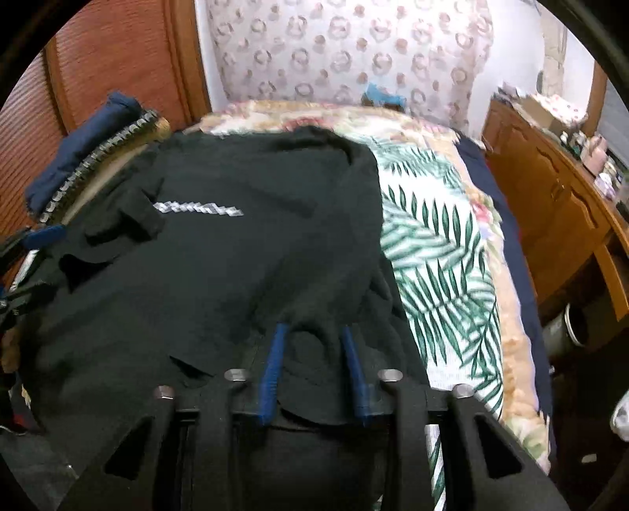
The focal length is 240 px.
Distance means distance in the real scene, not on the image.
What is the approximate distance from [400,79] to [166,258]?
2.023 metres

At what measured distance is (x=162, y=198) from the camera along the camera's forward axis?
0.810ft

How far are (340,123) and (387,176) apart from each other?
37.10 inches

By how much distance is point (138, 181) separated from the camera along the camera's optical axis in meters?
0.271

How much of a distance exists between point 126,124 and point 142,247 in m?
0.292

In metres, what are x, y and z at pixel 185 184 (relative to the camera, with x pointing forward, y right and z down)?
(0.263, -0.158, -0.107)

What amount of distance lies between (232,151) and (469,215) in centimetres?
32.1

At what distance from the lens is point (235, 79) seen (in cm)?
160.7

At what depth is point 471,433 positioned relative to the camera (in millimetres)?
47

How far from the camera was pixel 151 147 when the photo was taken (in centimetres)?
31.8

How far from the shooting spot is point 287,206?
0.732 ft

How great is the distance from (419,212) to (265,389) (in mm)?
218

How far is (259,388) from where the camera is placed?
0.072 meters

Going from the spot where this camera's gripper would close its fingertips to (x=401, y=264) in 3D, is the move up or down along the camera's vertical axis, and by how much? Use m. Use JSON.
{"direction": "up", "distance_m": 0.041}

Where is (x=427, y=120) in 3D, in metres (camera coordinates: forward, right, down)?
(1.536, 0.924, -1.199)

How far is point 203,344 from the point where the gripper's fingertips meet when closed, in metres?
0.073

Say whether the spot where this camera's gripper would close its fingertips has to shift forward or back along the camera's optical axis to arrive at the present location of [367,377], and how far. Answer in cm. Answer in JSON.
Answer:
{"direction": "back", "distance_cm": 5.1}

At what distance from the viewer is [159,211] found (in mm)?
231

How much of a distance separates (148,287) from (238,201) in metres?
0.121

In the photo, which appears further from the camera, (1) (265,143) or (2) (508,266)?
(2) (508,266)

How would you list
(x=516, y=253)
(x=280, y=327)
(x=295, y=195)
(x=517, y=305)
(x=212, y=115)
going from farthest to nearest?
(x=212, y=115)
(x=516, y=253)
(x=517, y=305)
(x=295, y=195)
(x=280, y=327)

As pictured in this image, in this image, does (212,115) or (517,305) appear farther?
(212,115)

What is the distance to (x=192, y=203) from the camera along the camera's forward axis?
23.6 cm

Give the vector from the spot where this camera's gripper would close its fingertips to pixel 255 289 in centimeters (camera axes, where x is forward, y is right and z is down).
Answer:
(3.6, -4.0, -2.3)

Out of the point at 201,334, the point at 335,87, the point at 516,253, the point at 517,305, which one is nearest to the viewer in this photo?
the point at 201,334

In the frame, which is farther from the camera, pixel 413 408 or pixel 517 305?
pixel 517 305

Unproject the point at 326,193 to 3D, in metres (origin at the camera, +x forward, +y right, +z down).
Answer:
(0.226, 0.013, -0.073)
